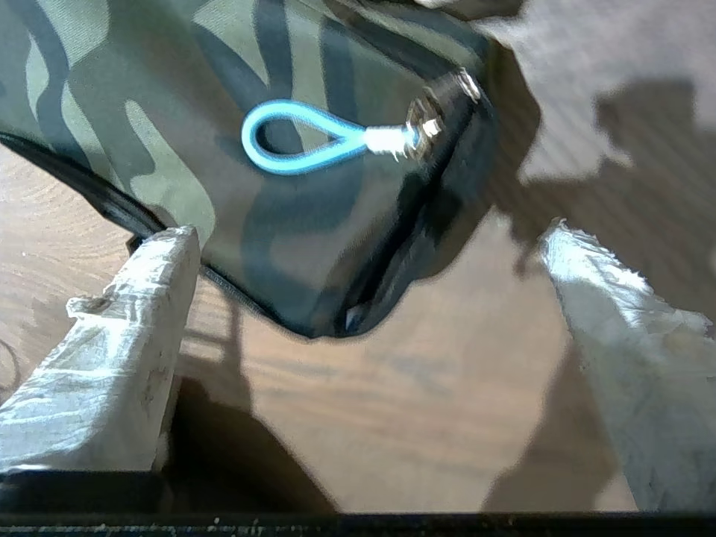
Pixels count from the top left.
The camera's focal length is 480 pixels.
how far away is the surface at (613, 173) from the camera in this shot 39.5 cm
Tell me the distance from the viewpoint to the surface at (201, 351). 56.9 cm
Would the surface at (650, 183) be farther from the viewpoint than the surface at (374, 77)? Yes
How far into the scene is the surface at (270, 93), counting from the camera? 28.5 cm
